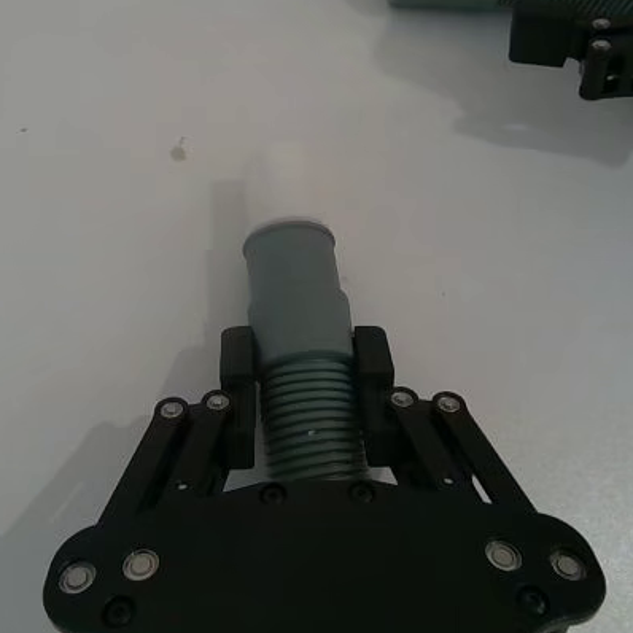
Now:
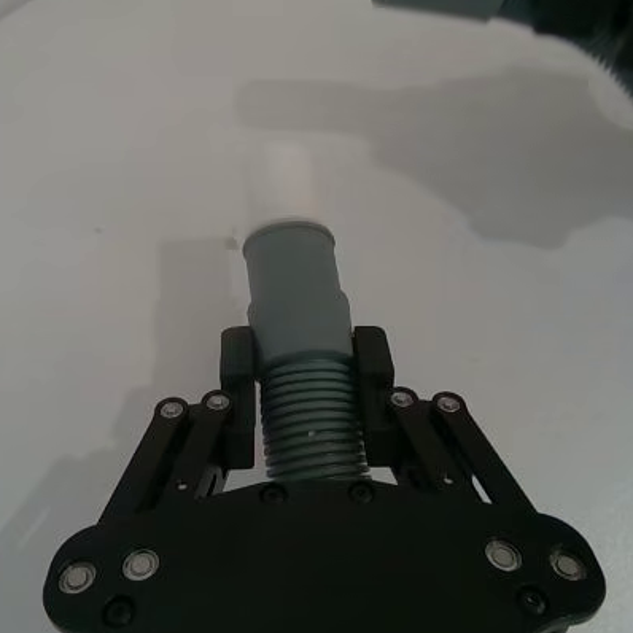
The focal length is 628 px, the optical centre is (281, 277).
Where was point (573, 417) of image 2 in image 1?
[555, 360]
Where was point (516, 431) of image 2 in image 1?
[492, 373]
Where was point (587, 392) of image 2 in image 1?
[571, 334]
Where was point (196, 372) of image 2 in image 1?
[132, 290]
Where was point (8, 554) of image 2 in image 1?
out of view
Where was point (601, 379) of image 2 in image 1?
[587, 321]
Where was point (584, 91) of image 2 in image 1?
hidden
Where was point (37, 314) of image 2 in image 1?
out of view
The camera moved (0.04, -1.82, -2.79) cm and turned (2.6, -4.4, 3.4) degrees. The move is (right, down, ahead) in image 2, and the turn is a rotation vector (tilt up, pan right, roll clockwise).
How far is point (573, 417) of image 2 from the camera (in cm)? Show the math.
In image 1: (555, 360)
Lens distortion: small
Corrected for the turn = (555, 360) rotated by (-2.6, 4.4, -3.4) degrees = (622, 374)
Disparity in x = 622 − 573 = 49 px
Pixels from centre = 622 − 281 = 341 px
Depth = (focal length × move right − pixels from centre × move ahead) ÷ disparity = (628 × 0.04 − 341 × (-2.79)) ÷ 49 = (25.12 − (-951.39)) ÷ 49 = 976.51 ÷ 49 = 19.9 cm
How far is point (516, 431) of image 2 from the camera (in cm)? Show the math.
In image 1: (492, 373)
Lens distortion: small
Corrected for the turn = (492, 373) rotated by (-2.6, 4.4, -3.4) degrees = (556, 391)
Disparity in x = 556 − 516 = 40 px
Pixels from centre = 556 − 281 = 275 px
Depth = (focal length × move right − pixels from centre × move ahead) ÷ disparity = (628 × 0.04 − 275 × (-2.79)) ÷ 40 = (25.12 − (-767.25)) ÷ 40 = 792.37 ÷ 40 = 19.8 cm
